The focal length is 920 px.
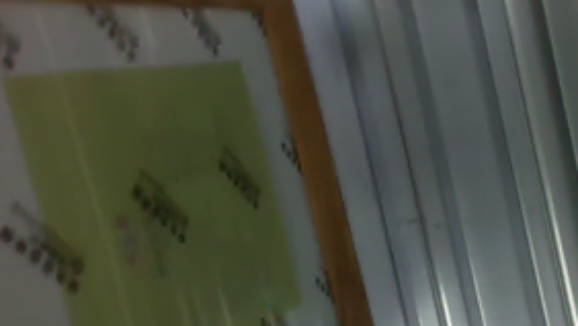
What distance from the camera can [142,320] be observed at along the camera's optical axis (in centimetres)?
38.1

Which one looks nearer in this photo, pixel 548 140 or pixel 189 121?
pixel 189 121

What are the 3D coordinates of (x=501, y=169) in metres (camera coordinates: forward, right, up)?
(0.577, 0.134, -0.004)

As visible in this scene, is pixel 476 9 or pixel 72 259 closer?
pixel 72 259

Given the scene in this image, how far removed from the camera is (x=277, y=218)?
0.521 m

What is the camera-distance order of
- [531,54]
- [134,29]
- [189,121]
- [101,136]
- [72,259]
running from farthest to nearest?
1. [531,54]
2. [189,121]
3. [134,29]
4. [101,136]
5. [72,259]

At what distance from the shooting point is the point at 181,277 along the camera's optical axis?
41.5 centimetres

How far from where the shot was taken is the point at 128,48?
1.361ft

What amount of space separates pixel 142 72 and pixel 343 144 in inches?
7.56

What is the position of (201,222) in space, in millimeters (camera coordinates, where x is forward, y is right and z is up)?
(442, -41, -28)

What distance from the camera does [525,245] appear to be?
0.579 m

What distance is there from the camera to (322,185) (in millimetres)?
573

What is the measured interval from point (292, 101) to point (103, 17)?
18.0cm

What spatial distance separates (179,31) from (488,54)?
209 millimetres

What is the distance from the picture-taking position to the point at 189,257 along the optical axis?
425 mm

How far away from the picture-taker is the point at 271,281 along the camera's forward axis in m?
0.499

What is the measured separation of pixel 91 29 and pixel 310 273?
21.7cm

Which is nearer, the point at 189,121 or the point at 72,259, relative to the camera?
the point at 72,259

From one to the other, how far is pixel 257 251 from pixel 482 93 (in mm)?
186

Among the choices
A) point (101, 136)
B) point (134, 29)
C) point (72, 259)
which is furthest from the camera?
point (134, 29)

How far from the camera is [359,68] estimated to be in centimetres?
58.0

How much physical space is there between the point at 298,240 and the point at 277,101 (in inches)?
3.29

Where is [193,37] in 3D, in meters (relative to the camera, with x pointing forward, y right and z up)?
(0.474, -0.047, 0.063)
